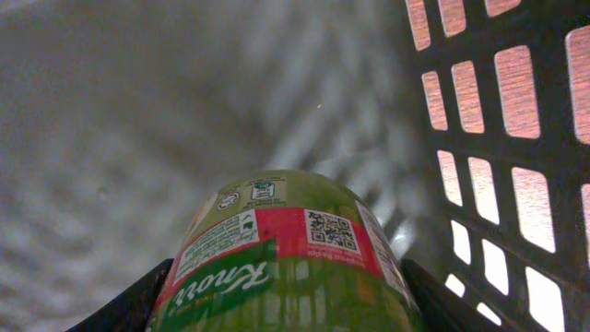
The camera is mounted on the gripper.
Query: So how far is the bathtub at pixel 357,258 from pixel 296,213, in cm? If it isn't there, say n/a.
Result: n/a
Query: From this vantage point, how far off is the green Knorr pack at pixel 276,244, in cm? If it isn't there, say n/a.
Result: 6.6
